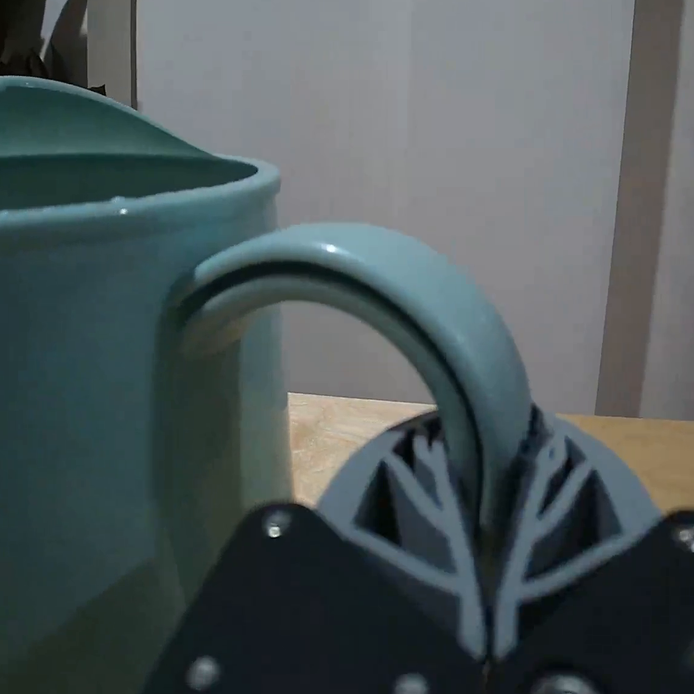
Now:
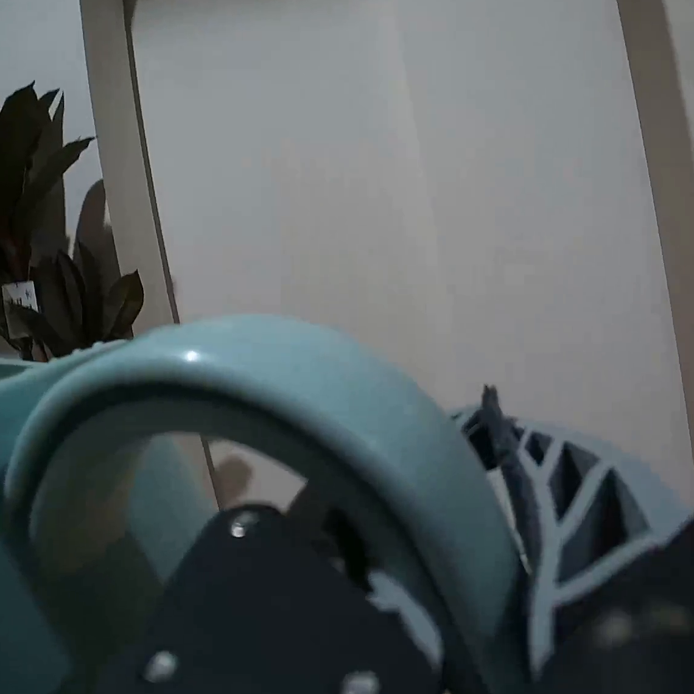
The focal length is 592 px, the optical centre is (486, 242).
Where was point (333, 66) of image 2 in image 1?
out of view
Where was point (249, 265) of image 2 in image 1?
[217, 105]
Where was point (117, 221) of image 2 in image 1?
[94, 32]
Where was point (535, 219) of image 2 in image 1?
[506, 123]
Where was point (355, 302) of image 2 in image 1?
[315, 164]
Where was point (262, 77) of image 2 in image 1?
out of view
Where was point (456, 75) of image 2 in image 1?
out of view
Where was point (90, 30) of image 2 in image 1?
out of view
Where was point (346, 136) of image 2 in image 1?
out of view
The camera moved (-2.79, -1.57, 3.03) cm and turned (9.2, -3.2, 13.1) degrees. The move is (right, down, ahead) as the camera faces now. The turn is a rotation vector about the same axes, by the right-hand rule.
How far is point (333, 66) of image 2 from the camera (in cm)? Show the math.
Match in image 1: out of view, so can't triangulate
Estimated depth ≈ 152.0 cm
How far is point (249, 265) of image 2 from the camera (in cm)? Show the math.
Match in image 1: (217, 105)
Lens distortion: too large to triangulate
Estimated depth ≈ 156.8 cm
